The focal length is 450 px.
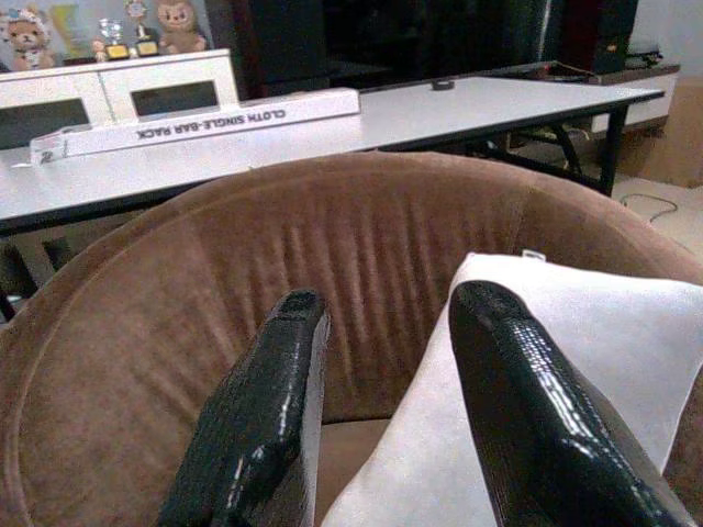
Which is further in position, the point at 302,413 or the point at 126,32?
the point at 126,32

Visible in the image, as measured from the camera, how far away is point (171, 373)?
55.4cm

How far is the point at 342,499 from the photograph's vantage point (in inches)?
17.42

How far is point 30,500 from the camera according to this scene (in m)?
0.44

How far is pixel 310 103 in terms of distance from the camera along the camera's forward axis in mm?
1055

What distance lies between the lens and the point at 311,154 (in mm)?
784

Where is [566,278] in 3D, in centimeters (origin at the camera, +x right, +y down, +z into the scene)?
(21.1, 1.7, 44.7)

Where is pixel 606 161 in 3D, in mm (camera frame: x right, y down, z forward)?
(613, -241, 1085)

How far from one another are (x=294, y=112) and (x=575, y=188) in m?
0.67

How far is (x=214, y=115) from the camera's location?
1015mm

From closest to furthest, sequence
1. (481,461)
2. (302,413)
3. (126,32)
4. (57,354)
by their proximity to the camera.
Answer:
(302,413) < (481,461) < (57,354) < (126,32)

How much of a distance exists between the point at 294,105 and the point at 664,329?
881 millimetres

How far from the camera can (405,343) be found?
626 mm

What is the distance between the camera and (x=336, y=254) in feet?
2.05

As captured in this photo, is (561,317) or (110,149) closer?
(561,317)

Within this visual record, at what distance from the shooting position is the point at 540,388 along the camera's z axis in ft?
0.20

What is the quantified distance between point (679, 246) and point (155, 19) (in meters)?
1.52

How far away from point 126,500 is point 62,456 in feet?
0.30

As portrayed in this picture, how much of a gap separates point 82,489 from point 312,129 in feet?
2.49

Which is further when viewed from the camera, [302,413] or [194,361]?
[194,361]

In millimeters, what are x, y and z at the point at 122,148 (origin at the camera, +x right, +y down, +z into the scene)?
(-505, -246, 981)

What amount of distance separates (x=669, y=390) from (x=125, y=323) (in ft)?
1.83

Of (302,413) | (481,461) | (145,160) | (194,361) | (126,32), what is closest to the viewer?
(302,413)
